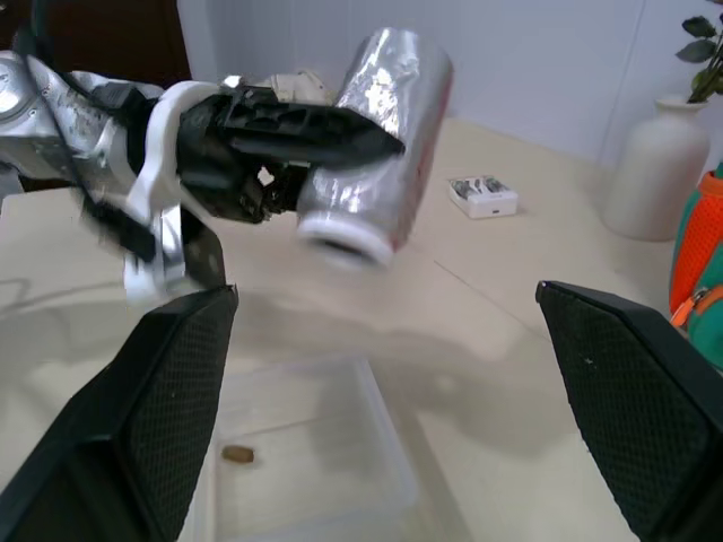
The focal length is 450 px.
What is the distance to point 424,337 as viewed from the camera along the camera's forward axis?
0.345m

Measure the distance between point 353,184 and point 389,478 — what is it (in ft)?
0.536

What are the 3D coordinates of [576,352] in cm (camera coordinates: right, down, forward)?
(4.2, 1.6, 8.6)

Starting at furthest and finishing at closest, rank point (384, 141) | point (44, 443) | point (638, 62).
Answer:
point (638, 62), point (384, 141), point (44, 443)

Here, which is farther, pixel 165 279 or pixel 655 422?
pixel 165 279

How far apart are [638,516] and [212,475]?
233mm

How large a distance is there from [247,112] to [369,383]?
0.624 feet

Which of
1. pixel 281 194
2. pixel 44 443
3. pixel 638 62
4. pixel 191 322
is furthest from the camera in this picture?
pixel 638 62

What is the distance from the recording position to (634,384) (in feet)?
0.226

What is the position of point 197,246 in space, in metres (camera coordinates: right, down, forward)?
(-0.074, -0.010, 0.204)

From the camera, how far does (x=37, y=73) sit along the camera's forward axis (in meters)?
0.219

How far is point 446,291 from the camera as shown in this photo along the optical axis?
1.304 ft

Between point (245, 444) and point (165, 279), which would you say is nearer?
point (165, 279)

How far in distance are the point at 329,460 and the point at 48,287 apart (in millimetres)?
324

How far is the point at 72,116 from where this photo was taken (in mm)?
220

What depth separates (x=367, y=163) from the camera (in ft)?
0.614

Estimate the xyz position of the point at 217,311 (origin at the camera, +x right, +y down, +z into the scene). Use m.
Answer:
(-0.027, 0.008, 0.086)

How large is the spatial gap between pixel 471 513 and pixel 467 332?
14.6 centimetres

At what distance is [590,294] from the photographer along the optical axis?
8.6 centimetres

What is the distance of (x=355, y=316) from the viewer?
0.369 m

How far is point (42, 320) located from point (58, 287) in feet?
0.160

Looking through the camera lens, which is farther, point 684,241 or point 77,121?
point 684,241

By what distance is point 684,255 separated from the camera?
32.7 centimetres
